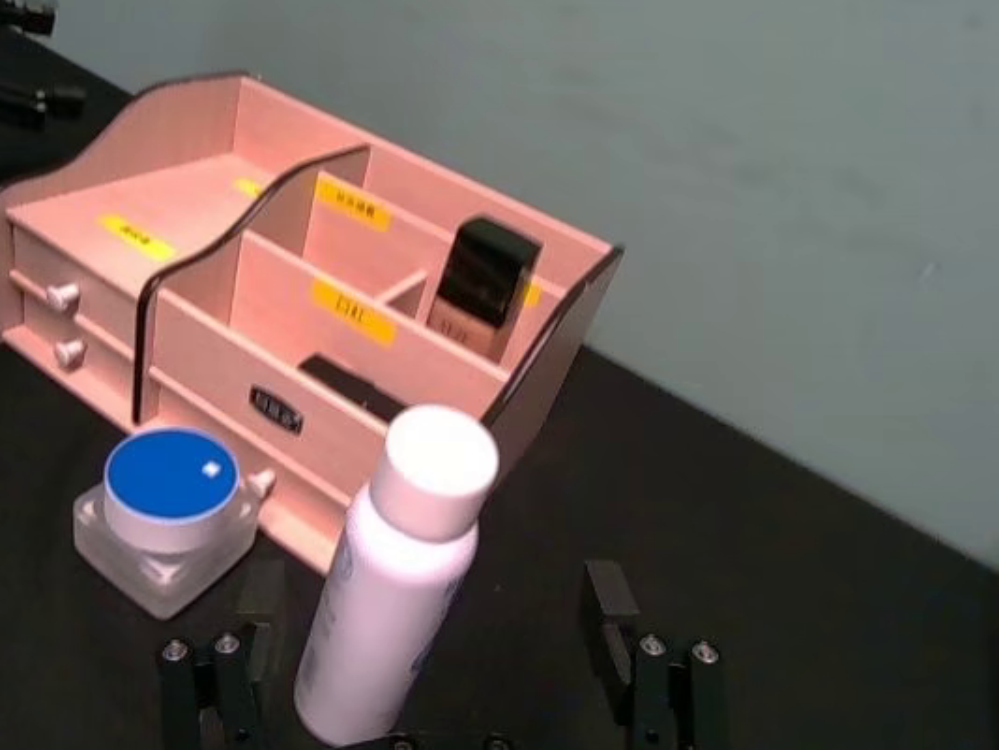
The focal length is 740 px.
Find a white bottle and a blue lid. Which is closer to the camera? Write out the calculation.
White bottle: pixel (406, 548), depth ≈ 22.0 cm
Blue lid: pixel (169, 474), depth ≈ 30.2 cm
Comparison: 22.0 < 30.2
Closer: white bottle
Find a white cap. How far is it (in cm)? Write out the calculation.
Position in the image: (438, 464)
Edge pixels: (408, 532), (459, 411)
Apparent span = √((459 − 408)² + (532 − 411)²) = 131 px
Actual span ≈ 4.0 cm
Distance = focal length × actual span ÷ apparent span = 740 × 4.0 ÷ 131 = 22.6 cm
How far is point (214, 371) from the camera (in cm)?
34.4
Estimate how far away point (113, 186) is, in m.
0.432
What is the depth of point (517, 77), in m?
0.556
